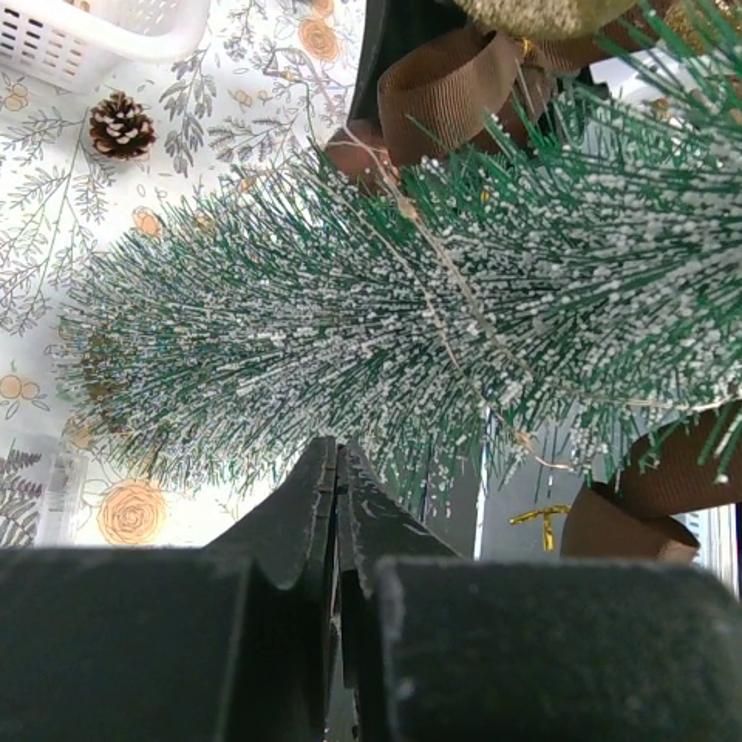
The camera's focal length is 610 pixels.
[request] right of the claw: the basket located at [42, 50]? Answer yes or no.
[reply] No.
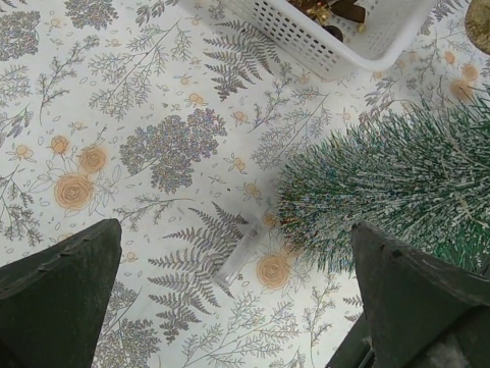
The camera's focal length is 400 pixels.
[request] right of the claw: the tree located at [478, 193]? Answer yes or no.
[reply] Yes.
